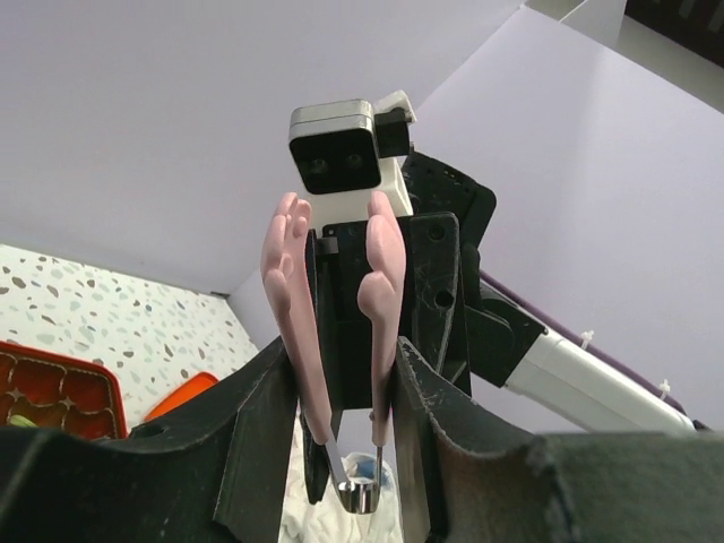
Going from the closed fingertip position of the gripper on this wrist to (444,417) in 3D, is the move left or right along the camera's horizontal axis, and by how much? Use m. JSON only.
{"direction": "right", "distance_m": 0.022}

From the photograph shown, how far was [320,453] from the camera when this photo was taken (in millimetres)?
175

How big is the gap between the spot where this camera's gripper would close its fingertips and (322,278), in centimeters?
8.0

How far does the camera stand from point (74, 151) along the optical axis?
560 millimetres

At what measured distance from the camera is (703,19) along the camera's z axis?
8.279 feet

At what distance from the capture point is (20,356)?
1.287ft

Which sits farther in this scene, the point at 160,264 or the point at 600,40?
the point at 600,40

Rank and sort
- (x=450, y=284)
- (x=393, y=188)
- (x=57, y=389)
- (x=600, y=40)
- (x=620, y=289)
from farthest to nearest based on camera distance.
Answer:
(x=600, y=40), (x=620, y=289), (x=57, y=389), (x=393, y=188), (x=450, y=284)

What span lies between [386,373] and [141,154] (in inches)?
24.65

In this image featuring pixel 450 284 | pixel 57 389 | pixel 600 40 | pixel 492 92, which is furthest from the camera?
pixel 600 40

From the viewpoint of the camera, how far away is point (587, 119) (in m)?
0.82

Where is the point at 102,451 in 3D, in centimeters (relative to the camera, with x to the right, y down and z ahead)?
(-2.4, 1.6, 4.0)

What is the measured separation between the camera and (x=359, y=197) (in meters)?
0.24

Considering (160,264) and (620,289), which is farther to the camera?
(160,264)

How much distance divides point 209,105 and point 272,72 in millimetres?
105

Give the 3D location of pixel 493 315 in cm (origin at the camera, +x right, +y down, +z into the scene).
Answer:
(8.7, 2.8, 30.6)

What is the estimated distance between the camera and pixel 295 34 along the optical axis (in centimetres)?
63.3

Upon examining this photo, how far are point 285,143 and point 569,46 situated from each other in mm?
590

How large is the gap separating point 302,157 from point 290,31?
50.3cm

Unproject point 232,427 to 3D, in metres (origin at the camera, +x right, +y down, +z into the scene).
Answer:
(-0.024, 0.027, 0.078)

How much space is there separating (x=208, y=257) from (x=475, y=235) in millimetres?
698

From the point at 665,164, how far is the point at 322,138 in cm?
78.4

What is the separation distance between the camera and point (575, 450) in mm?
32

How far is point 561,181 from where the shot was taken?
81.2 cm

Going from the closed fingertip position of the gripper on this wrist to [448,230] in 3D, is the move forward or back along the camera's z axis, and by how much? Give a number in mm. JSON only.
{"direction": "forward", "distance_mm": 63}

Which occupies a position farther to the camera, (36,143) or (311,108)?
(36,143)

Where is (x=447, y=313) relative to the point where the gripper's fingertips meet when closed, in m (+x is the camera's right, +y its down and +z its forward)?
(0.043, -0.007, 0.050)
